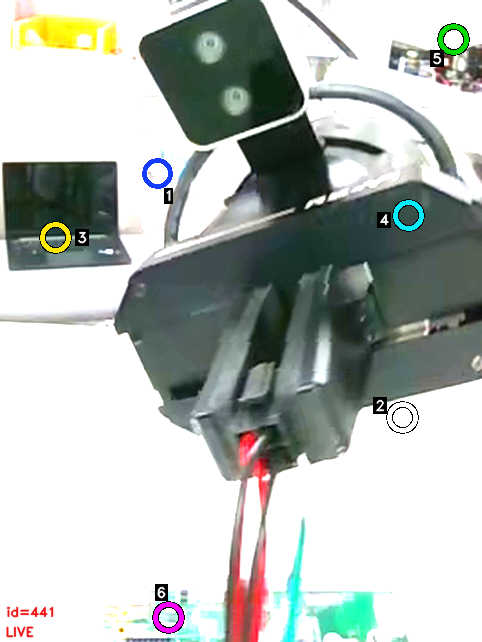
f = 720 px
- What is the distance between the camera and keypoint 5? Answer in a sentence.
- The camera sees keypoint 5 at a depth of 2.84 m.
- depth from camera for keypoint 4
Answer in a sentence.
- In camera coordinates, keypoint 4 has a depth of 0.20 m.
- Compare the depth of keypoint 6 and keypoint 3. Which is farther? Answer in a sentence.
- Of keypoint 6 and keypoint 3, the one with the larger depth is keypoint 3.
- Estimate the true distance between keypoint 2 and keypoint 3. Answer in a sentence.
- Taking depth into account, keypoint 2 and keypoint 3 are 1.34 m apart.
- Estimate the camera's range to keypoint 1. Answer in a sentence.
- Keypoint 1 has a depth from the camera of 2.00 m.
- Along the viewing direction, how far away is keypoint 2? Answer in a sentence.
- The z-distance from the camera to keypoint 2 is 0.89 m.
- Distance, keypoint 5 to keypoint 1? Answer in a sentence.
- A straight line from keypoint 5 to keypoint 1 would be 1.58 m long.
